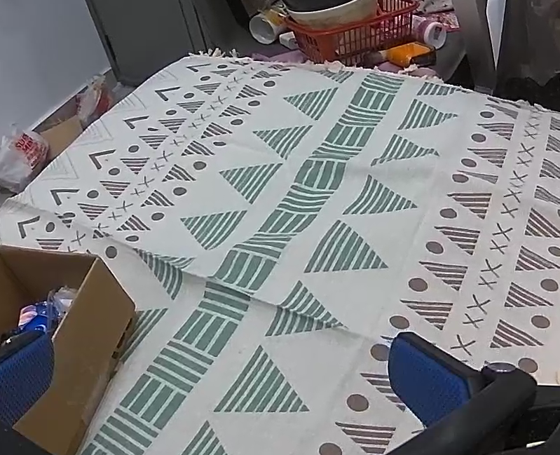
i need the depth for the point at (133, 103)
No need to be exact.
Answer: 0.80 metres or so.
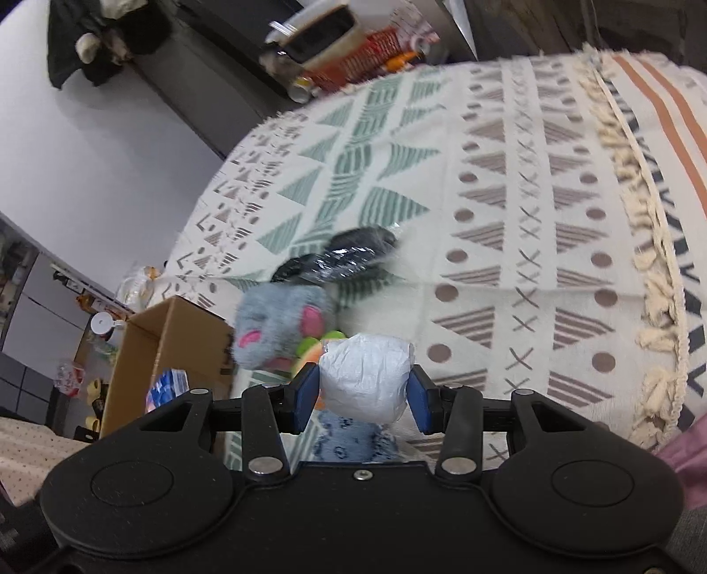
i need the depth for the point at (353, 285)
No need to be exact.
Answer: 0.29 metres or so.
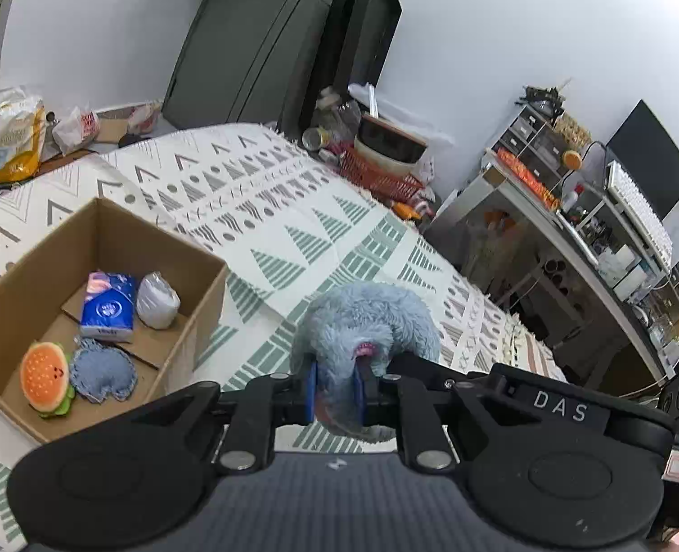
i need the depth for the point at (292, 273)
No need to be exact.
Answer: 0.43 metres or so.
